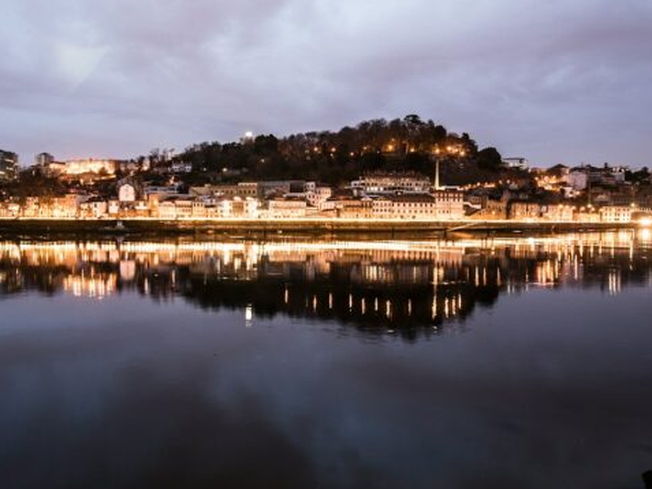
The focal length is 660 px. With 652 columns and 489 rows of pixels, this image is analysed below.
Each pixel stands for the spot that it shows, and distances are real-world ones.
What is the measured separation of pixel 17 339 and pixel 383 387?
31.9 feet

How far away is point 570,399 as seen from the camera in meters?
11.9

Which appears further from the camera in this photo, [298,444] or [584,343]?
[584,343]

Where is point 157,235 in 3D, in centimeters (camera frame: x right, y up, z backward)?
(-1819, 87, -6980)

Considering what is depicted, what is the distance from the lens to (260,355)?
14.8 meters

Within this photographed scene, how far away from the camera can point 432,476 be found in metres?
8.27

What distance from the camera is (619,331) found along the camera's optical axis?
18896mm

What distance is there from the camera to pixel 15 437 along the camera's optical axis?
923 centimetres

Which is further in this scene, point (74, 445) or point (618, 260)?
point (618, 260)

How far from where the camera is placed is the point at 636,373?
1402 centimetres

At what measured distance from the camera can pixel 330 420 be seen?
10.3m

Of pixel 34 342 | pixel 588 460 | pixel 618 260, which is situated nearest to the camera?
pixel 588 460

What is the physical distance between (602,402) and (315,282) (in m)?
18.2

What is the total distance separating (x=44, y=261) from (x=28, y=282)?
435 inches

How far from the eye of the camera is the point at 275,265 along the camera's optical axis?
3729 cm

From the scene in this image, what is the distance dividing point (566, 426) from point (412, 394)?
2691 millimetres

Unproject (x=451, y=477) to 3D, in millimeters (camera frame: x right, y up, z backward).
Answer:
(1534, -2887, -8244)

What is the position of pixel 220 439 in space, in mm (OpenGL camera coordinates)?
(-1525, -2811, -9359)

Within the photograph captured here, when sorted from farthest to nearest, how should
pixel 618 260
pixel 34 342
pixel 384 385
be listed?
pixel 618 260 > pixel 34 342 > pixel 384 385

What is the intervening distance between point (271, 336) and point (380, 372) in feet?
14.3

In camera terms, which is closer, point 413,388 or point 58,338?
point 413,388

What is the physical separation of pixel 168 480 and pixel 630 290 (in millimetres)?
24803

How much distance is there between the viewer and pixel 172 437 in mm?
9386
